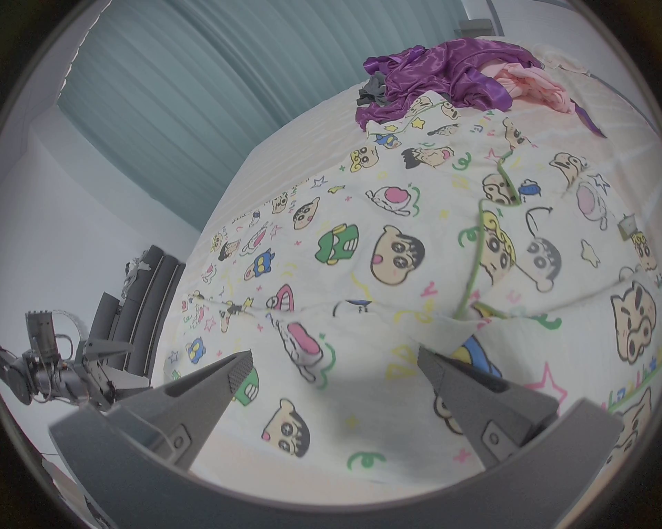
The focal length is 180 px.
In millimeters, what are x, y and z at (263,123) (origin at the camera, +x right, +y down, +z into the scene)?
(-524, -1094, 1102)

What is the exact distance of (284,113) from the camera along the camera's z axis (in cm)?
105.8

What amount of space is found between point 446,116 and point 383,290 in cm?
27.1

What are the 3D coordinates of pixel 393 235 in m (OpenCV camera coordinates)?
(0.051, -0.024, 0.139)

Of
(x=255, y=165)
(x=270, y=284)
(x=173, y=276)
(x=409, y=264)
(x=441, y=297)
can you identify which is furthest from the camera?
(x=173, y=276)

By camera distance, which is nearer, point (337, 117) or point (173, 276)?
point (337, 117)

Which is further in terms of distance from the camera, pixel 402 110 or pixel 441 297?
pixel 402 110

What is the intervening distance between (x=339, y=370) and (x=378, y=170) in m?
0.204

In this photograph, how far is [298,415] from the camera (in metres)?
0.097

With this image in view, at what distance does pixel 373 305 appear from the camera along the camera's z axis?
11.6 cm

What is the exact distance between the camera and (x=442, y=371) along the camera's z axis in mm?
63

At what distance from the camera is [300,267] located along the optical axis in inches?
7.00

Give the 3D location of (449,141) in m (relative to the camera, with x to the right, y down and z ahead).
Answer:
(0.134, -0.139, 0.152)

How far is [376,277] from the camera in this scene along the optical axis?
0.127 meters

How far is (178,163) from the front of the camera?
1.201 m

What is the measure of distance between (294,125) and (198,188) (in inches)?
53.35

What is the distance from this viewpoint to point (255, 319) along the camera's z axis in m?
0.167

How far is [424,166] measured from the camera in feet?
0.510

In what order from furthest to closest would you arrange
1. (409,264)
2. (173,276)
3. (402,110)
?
(173,276) → (402,110) → (409,264)

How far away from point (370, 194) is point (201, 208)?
214.5cm

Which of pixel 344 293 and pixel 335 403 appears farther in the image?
pixel 344 293

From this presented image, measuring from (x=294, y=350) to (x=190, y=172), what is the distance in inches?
78.95

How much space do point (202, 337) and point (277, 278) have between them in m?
0.146
